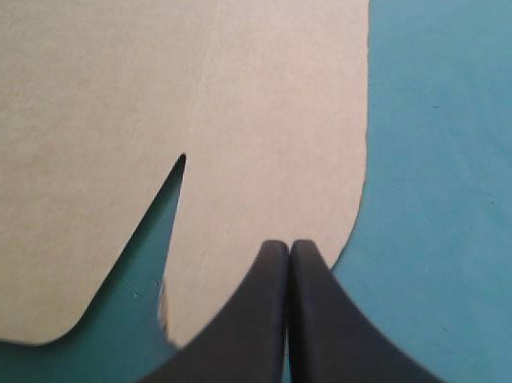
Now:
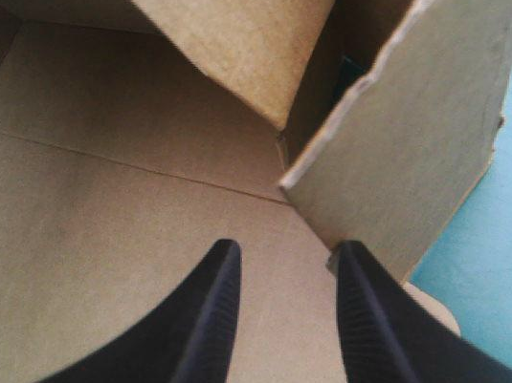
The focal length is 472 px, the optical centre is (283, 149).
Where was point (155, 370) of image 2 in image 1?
on the gripper
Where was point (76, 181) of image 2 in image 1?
out of view
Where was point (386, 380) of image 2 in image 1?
on the gripper
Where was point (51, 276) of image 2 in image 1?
out of view
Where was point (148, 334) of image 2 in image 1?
on the gripper
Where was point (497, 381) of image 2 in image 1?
on the gripper
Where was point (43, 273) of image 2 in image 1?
out of view
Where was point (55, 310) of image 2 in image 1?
out of view
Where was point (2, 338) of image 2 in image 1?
out of view
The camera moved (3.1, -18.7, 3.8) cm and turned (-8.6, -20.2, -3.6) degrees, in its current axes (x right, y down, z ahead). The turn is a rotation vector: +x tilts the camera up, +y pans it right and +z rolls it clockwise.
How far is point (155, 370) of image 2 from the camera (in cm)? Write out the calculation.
Match in image 1: it moves with the camera, so can't triangulate
Depth by eye ≈ 6.6 cm
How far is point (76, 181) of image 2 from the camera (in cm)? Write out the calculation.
Match in image 1: out of view, so can't triangulate
Depth by eye ≈ 31.7 cm
